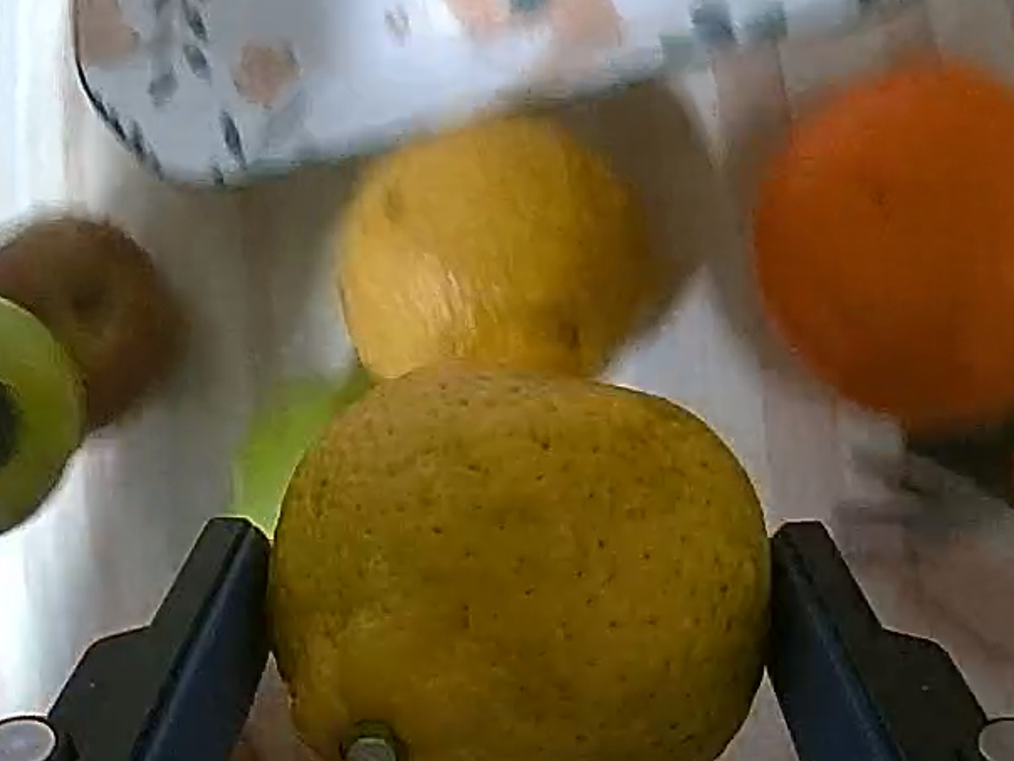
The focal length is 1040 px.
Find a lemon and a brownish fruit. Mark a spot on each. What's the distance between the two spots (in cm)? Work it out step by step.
Lemon: pixel (522, 577), depth ≈ 9.1 cm
Brownish fruit: pixel (66, 266), depth ≈ 26.0 cm
Offset across the image ≈ 12.3 cm
Depth offset = 26.0 - 9.1 = 16.9 cm
Straight-line distance = sqrt(offset across the image^2 + depth offset^2) = sqrt(12.3^2 + 16.9^2) = 20.9 cm
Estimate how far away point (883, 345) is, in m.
0.160
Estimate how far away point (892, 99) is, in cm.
16.3
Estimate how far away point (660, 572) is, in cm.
9.4
